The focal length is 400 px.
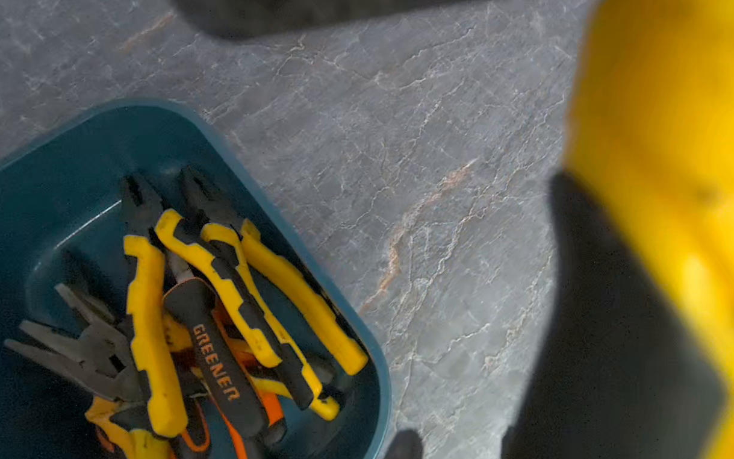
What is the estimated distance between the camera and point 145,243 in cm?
27.0

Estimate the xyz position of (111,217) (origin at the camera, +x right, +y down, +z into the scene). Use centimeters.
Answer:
(-16.7, -0.8, 31.8)

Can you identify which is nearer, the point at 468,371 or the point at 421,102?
the point at 468,371

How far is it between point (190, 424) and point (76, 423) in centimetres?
7.4

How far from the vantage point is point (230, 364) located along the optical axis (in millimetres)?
230

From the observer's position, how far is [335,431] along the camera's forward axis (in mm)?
271

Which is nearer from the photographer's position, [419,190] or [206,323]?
[206,323]

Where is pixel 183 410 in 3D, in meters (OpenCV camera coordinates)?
(-0.085, 0.083, 0.224)

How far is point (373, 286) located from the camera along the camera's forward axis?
296mm

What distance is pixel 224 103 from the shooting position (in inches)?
13.43

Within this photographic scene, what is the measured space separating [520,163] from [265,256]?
20.0 centimetres

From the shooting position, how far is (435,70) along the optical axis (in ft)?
1.10

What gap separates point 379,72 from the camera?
33.9cm

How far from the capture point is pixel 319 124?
0.33m

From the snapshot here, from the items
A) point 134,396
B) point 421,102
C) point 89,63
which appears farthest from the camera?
point 89,63

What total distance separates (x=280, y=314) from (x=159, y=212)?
0.309ft

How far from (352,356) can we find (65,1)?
13.72 inches

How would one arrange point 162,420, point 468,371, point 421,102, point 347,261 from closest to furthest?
point 162,420 → point 468,371 → point 347,261 → point 421,102

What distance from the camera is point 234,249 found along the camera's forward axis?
10.87 inches

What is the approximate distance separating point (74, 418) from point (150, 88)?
0.21m

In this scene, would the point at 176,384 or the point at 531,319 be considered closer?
the point at 176,384

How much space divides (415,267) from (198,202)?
150 millimetres

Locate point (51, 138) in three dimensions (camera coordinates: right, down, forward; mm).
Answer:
(-168, -47, 265)
